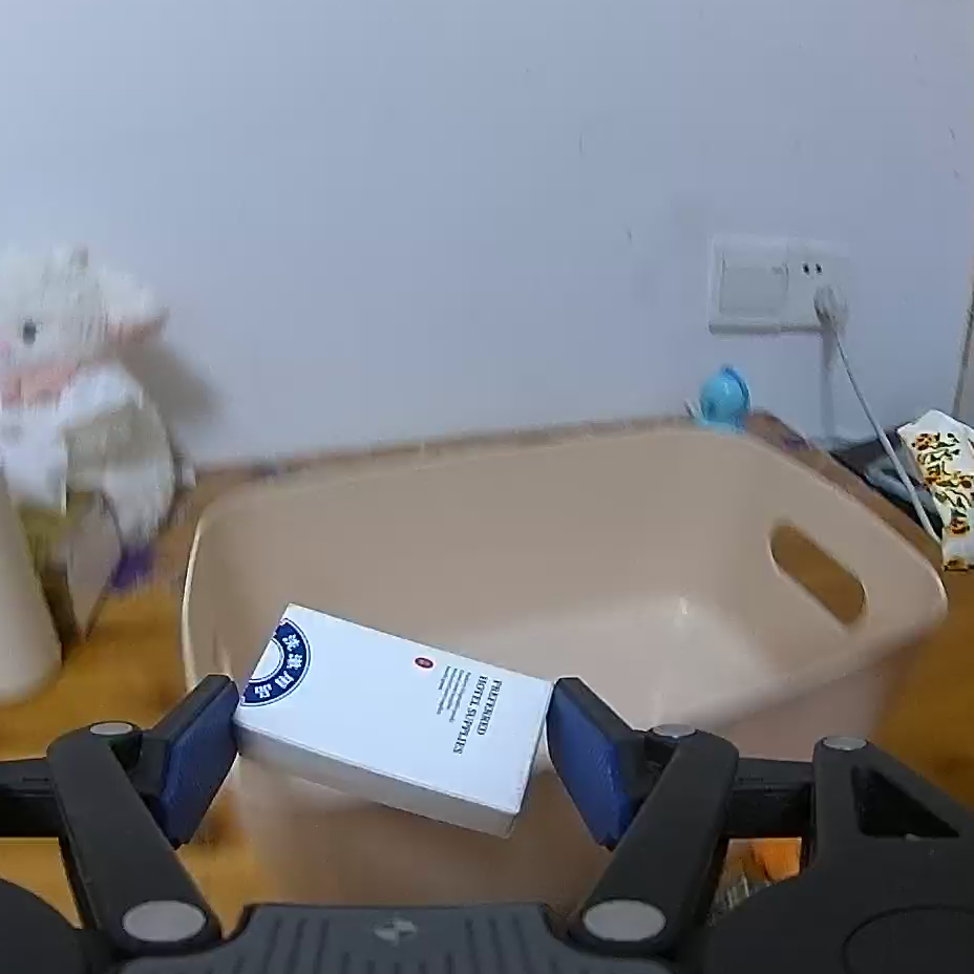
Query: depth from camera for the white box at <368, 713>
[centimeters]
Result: roughly 14.1 cm
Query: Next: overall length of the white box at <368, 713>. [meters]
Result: roughly 0.055 m
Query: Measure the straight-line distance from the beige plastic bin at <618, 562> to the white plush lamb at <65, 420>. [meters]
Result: roughly 0.369 m
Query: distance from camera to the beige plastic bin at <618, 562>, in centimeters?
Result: roughly 43.6 cm
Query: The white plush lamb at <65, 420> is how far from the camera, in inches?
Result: roughly 19.6 in
